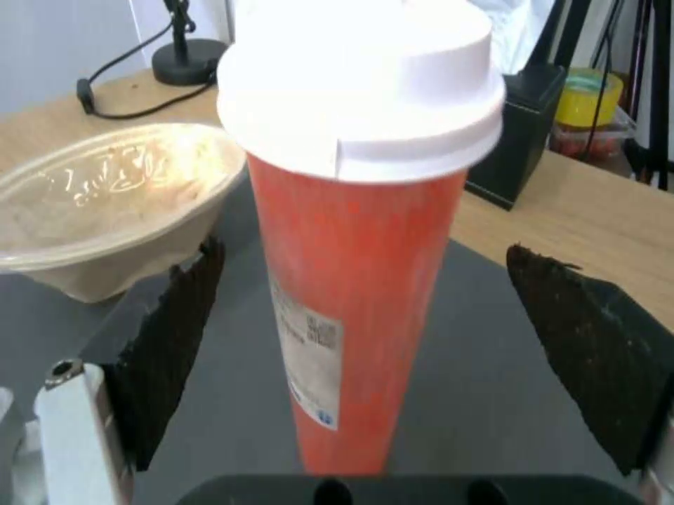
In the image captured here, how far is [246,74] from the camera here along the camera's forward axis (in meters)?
0.090

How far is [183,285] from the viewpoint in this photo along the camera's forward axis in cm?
9.4

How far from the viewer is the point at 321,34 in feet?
0.276

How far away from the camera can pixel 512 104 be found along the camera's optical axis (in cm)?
34.3

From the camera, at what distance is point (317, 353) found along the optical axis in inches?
4.92

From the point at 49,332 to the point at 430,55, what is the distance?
1.043 feet

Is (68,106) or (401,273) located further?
(68,106)

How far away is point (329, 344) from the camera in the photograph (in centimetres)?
12.0

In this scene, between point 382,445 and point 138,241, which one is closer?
point 382,445

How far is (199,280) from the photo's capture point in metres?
0.103

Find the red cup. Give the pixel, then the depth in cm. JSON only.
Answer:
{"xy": [351, 281], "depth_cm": 10.1}

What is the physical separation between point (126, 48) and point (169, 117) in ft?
2.134

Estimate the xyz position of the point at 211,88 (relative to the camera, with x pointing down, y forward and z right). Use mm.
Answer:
(-209, 575, -215)

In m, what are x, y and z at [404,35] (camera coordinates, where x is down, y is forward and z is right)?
(-0.039, 0.082, 0.016)

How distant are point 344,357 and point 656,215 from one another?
452 mm

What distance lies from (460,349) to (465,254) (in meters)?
0.092

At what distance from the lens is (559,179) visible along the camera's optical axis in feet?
1.420

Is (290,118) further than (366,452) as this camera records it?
No
